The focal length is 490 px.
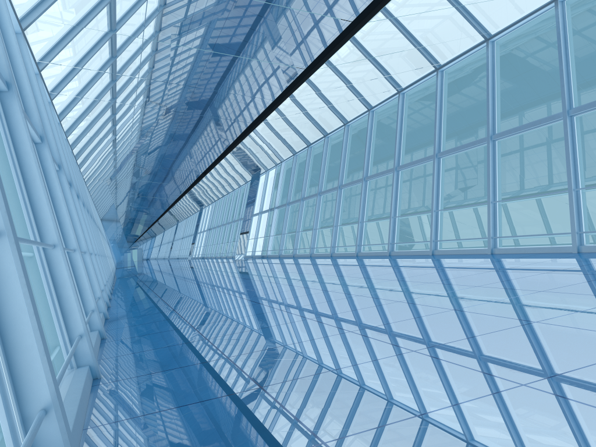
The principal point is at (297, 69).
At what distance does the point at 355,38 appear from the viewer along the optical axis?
767 cm

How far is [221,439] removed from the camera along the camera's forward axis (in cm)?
211

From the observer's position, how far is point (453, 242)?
3968cm

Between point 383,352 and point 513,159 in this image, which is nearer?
point 383,352

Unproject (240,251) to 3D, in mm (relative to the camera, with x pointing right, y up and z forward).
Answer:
(-2873, -9081, 24696)

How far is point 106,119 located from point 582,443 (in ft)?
41.1

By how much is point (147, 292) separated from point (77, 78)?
5.08m

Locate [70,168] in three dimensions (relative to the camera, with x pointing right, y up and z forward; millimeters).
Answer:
(-5154, -2235, 11175)

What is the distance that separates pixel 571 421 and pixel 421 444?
1.88 feet

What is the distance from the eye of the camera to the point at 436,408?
2.14 metres

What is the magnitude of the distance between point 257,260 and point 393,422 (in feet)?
67.2

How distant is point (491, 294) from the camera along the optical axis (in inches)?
193

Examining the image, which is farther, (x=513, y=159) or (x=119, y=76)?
(x=513, y=159)

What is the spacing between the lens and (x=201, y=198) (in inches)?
1305

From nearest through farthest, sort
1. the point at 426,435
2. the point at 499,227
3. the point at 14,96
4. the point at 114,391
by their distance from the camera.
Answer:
the point at 426,435, the point at 114,391, the point at 14,96, the point at 499,227

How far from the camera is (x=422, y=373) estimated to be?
2.66 meters

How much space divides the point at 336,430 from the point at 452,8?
666 centimetres

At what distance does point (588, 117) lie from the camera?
166 feet

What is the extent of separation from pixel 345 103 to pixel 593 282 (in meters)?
9.01

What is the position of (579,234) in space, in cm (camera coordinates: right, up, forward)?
(447, -260, 781)

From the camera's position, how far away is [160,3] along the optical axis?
22.5ft

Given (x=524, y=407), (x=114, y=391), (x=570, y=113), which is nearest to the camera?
(x=524, y=407)
